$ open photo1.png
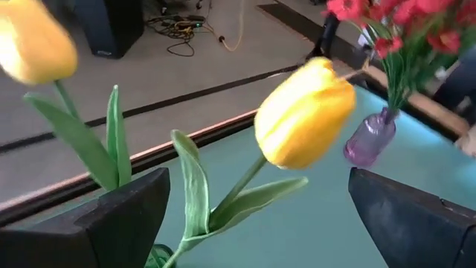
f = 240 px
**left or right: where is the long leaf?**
left

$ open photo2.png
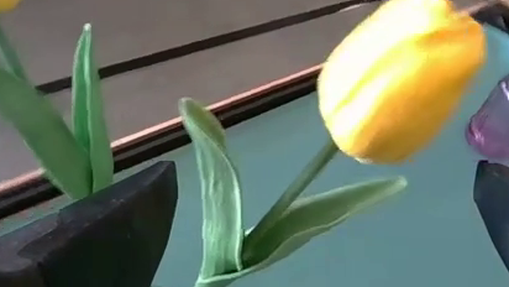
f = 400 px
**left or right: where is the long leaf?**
left

